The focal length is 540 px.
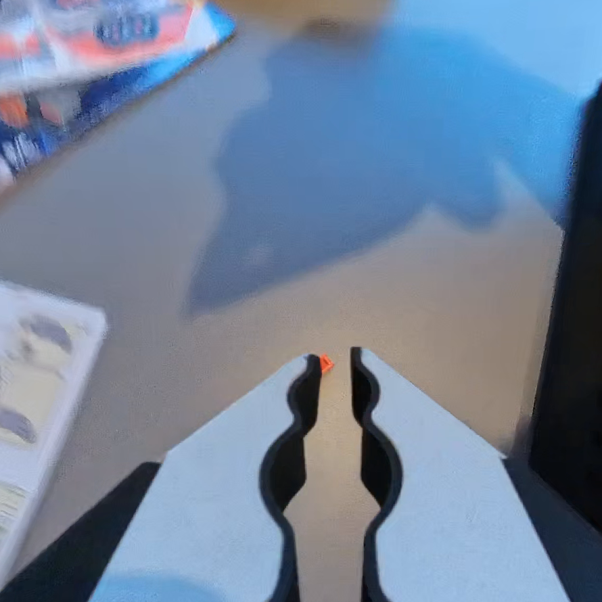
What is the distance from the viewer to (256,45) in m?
0.348

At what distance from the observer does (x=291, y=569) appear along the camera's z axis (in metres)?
0.070

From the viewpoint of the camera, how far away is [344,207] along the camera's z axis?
1.027ft

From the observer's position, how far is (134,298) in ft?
0.912

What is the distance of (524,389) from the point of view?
0.282 meters
